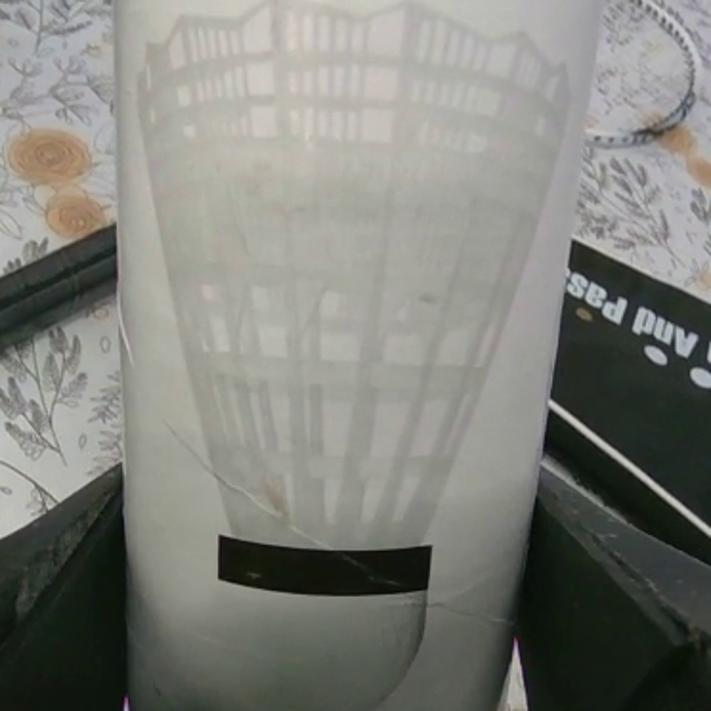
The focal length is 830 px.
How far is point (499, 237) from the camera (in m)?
0.09
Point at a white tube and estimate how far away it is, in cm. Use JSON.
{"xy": [358, 43], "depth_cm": 8.1}
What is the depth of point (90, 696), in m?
0.11
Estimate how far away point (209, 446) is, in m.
0.10
